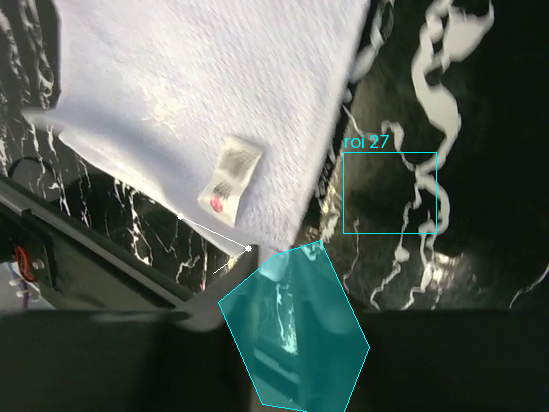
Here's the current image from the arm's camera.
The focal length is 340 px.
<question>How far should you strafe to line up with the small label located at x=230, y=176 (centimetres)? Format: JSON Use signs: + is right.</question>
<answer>{"right_cm": -2.7}</answer>
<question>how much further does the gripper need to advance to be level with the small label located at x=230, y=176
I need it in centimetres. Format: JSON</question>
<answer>{"estimate_cm": 6.7}</answer>
